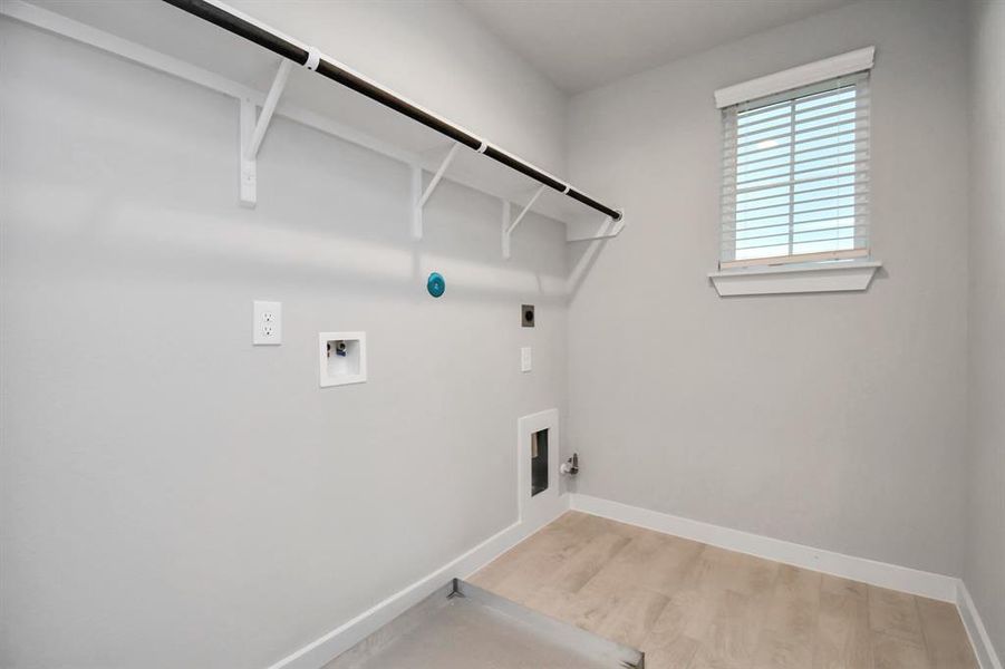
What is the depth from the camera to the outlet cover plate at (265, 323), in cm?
132.2
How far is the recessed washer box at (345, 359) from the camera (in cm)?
153.9
